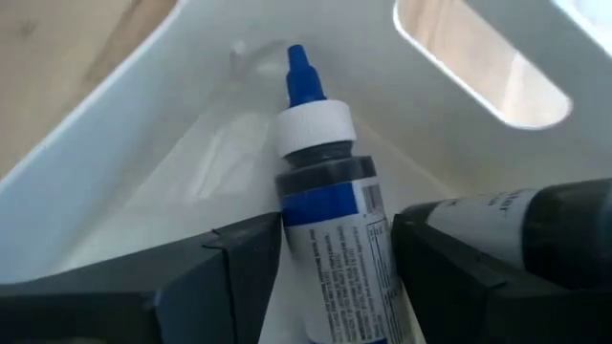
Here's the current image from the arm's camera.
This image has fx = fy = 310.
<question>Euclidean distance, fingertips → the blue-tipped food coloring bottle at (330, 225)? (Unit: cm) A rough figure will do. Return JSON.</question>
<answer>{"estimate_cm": 2}</answer>
